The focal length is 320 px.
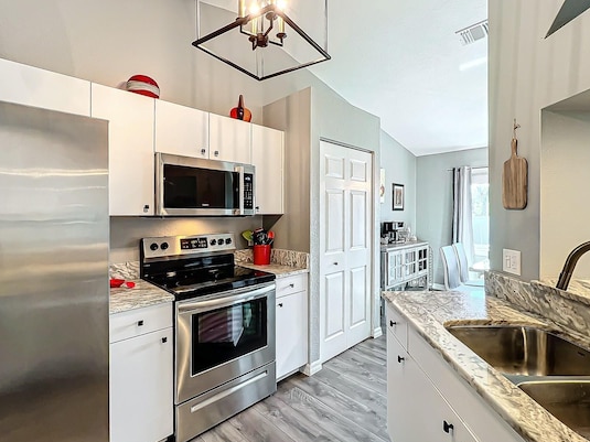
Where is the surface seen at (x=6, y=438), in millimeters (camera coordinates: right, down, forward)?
(-1160, 870, 1348)

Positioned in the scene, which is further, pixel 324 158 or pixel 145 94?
pixel 324 158

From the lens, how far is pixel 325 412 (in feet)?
7.76

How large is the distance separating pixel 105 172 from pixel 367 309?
9.80ft

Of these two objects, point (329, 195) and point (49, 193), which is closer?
point (49, 193)

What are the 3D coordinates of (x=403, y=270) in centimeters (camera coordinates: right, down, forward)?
(158, 72, 473)

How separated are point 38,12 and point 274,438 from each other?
3092mm

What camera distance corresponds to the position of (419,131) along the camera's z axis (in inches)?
197

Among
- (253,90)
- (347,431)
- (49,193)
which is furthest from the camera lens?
(253,90)

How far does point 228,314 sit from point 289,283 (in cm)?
64

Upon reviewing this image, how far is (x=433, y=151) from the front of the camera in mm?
5753

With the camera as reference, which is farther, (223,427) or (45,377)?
(223,427)

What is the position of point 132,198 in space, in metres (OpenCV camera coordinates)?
(-1.04, -0.15, 2.10)

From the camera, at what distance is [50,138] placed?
1383 millimetres

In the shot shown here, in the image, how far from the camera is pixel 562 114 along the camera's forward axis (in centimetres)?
152

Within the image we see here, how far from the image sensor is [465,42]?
2962 mm

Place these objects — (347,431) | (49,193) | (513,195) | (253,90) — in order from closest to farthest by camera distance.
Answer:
(49,193) < (513,195) < (347,431) < (253,90)

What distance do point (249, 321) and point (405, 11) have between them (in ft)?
9.20

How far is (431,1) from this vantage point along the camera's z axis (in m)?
2.53

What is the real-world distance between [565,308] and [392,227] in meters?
3.76

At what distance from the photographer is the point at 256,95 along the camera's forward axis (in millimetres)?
3237

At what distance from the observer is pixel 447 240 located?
223 inches

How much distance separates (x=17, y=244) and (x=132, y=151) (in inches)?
37.5
